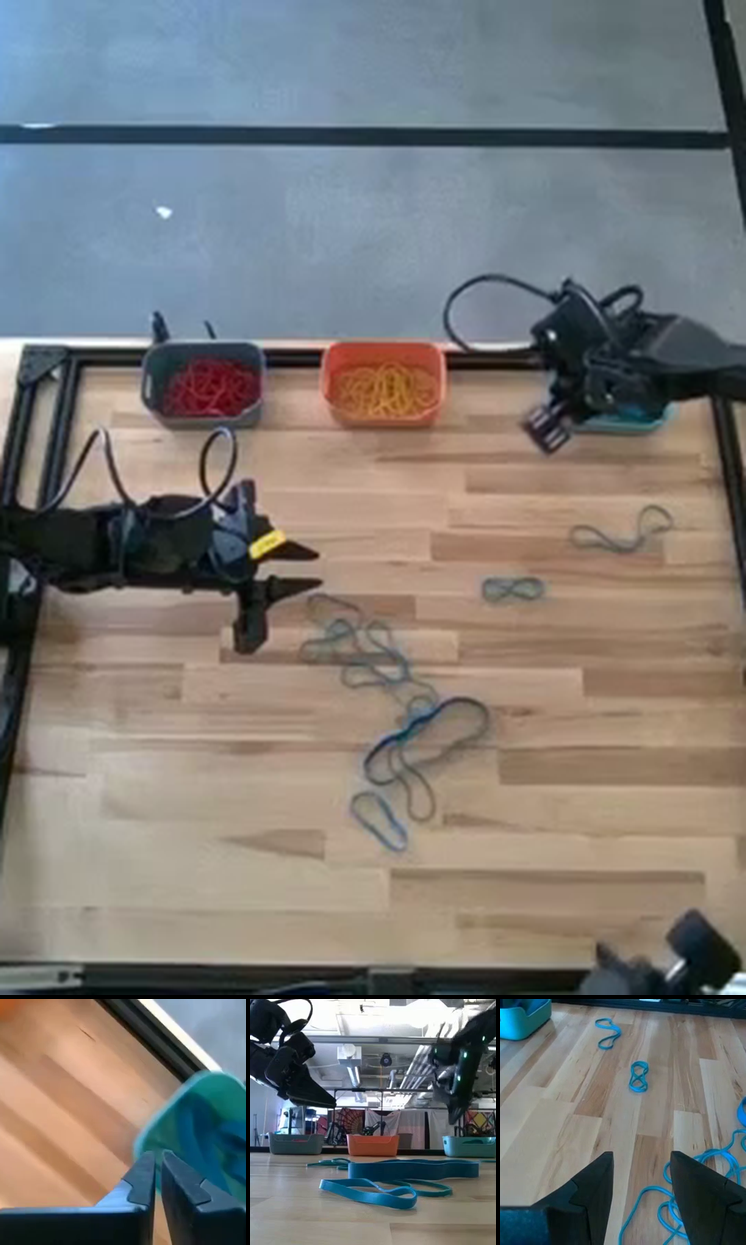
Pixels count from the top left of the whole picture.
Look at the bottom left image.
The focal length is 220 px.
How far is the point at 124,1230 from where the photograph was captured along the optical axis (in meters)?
0.035

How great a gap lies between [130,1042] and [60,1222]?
0.203 meters

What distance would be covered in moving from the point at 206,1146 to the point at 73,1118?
124 millimetres

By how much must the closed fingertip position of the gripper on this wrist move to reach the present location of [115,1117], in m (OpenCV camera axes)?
(-0.025, -0.023, 0.097)

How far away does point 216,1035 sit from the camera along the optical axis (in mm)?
1204

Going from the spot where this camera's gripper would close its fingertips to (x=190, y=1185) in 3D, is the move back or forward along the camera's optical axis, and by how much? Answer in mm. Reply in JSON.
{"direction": "back", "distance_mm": 41}

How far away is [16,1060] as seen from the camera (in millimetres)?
196

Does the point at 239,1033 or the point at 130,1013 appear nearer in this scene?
the point at 130,1013

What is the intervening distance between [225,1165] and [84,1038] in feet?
0.581

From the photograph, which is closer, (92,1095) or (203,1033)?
(92,1095)

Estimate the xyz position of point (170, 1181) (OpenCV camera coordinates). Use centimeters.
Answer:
(1.7, 2.2, 8.0)

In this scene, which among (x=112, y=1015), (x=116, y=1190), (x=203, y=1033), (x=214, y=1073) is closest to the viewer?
(x=116, y=1190)

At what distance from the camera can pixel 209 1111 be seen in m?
0.194

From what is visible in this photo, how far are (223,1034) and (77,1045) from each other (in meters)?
1.250

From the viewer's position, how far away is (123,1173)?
0.201m

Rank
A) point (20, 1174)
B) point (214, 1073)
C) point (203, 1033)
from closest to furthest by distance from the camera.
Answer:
point (214, 1073) → point (20, 1174) → point (203, 1033)

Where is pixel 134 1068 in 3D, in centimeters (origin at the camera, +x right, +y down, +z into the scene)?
(1.1, -5.1, 21.2)

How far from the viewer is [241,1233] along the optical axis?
3.7cm

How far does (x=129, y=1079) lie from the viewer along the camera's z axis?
21.0 centimetres

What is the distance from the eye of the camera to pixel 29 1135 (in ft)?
0.629

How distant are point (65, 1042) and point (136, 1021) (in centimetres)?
6.6

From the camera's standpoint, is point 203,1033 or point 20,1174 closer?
point 20,1174

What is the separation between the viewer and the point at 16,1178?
7.36 inches

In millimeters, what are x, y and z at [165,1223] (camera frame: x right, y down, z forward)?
(40, 94, 203)

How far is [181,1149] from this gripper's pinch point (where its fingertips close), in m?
0.101

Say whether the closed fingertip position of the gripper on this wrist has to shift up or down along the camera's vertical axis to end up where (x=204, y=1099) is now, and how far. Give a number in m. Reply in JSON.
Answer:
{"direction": "up", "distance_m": 0.039}

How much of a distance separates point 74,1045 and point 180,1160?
15.9cm
